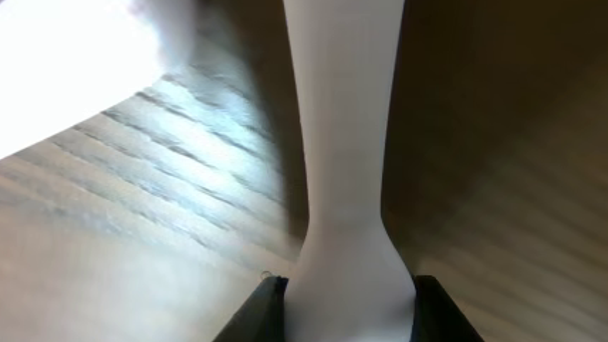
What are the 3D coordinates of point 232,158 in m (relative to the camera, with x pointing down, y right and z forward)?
(-0.003, -0.014, 0.093)

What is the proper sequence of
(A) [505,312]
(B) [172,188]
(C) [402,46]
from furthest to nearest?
(A) [505,312]
(B) [172,188]
(C) [402,46]

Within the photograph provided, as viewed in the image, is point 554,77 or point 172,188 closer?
point 554,77

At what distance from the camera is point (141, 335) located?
13.5cm

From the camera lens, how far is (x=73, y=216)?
0.105 metres

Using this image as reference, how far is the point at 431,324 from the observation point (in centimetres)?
7.2

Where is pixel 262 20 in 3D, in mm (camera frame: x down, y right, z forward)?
(-25, -7, 74)

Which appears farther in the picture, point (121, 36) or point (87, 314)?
point (87, 314)

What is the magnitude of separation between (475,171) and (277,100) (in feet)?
0.139

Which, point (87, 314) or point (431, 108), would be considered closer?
point (431, 108)

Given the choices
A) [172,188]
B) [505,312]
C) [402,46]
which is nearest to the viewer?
[402,46]

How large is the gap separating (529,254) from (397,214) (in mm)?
36

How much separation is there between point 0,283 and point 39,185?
3.9 centimetres

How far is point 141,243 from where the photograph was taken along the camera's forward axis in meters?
0.110

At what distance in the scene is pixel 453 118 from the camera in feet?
0.277

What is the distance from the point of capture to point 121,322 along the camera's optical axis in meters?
0.132

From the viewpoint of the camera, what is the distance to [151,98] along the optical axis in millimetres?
85

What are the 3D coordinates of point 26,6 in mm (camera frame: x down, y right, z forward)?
(-26, -44, 74)

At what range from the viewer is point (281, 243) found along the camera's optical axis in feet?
0.354

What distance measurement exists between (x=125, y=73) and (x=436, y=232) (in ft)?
0.237

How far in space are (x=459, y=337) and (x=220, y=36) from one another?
0.060 m

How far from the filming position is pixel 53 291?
0.405ft

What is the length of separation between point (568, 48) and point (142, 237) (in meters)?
0.096
